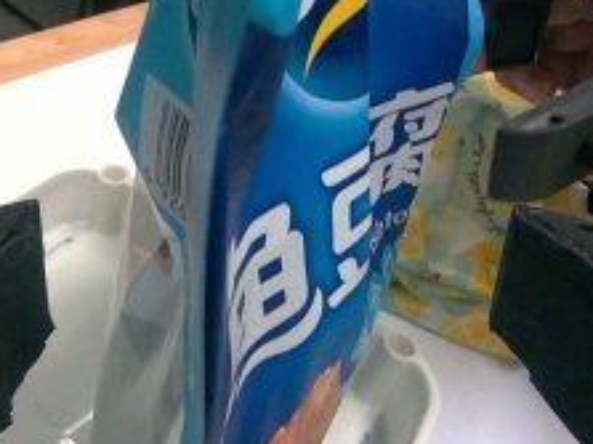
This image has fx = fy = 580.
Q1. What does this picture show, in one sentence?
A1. It shows a close-up of a blue food package between dark gripper fingers, with a pale tray and a yellow patterned item behind it.

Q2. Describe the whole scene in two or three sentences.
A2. A shiny blue package with large white Chinese characters stands upright in the middle, in front of a pale plastic tray on a white surface. Behind it on the right is a yellow and white patterned bag or cloth with some writing on it. Dark gripper parts show at the left and right edges.

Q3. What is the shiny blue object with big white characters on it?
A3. It is a plastic food package, labelled in Chinese as fish tofu.

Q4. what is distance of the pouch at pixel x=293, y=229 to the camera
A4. around 4.6 in

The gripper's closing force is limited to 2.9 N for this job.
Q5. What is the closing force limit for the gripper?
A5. The closing force limit is 2.9 N.

